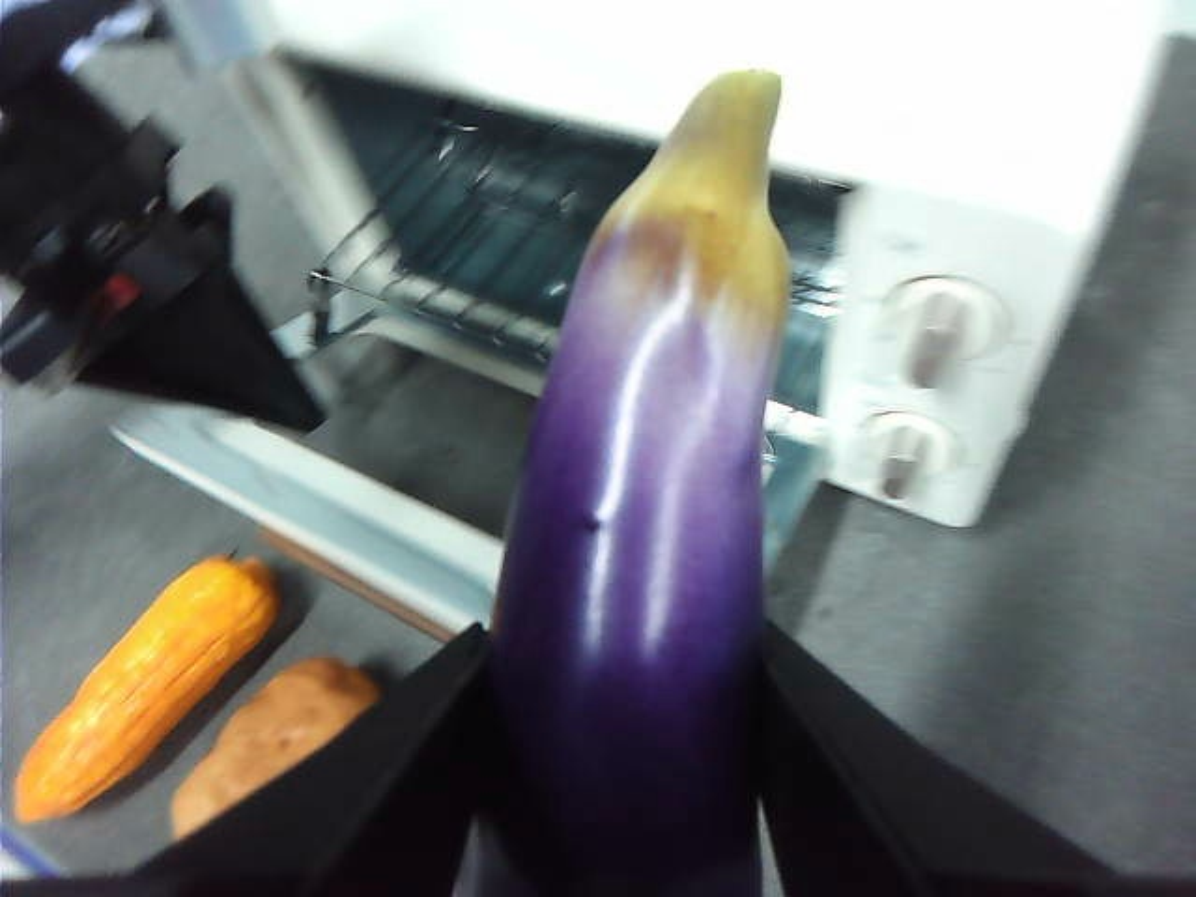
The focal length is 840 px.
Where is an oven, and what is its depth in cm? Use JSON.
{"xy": [972, 152], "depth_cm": 25.3}
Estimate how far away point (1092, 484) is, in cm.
41.5
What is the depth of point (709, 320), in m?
0.10
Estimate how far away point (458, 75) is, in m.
0.32
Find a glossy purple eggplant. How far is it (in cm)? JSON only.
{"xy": [636, 507], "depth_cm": 9.3}
